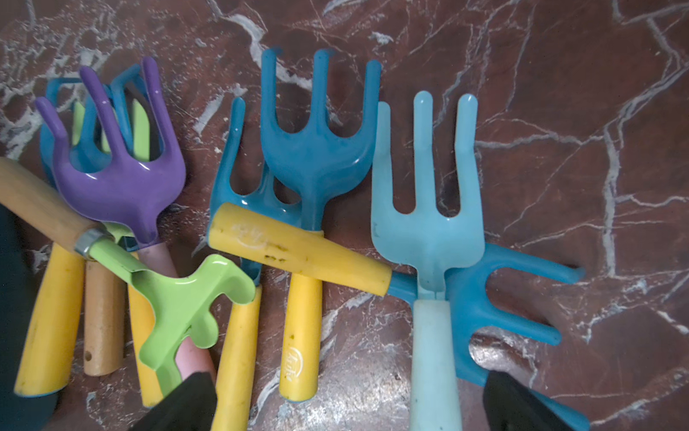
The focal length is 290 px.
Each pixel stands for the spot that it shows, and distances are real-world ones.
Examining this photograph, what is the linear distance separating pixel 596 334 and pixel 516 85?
0.15 metres

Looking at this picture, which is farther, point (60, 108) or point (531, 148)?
point (60, 108)

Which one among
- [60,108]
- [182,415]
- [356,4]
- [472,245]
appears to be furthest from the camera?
[60,108]

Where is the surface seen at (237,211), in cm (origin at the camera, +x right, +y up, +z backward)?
(-5.8, 0.2, -15.7)

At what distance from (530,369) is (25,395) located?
322 mm

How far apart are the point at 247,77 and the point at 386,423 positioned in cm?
24.8

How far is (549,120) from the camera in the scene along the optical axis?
178mm

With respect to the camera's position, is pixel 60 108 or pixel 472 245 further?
pixel 60 108

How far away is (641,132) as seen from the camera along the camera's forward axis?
0.17 metres

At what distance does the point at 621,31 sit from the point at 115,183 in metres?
0.33

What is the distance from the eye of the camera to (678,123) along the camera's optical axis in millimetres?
166

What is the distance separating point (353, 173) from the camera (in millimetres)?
175

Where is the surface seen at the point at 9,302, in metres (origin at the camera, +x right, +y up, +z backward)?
(-0.254, -0.062, -0.218)

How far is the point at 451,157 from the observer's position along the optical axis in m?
0.19

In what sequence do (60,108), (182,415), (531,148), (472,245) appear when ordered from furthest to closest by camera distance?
(60,108), (531,148), (472,245), (182,415)

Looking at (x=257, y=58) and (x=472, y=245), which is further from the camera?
(x=257, y=58)

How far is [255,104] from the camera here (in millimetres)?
212

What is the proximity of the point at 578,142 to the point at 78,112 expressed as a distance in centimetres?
34.3

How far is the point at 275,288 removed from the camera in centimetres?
20.8

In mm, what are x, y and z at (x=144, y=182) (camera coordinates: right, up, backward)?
(-138, 21, -200)

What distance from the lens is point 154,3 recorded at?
0.743 feet

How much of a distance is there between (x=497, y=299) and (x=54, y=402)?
349 millimetres

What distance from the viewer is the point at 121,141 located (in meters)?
0.20
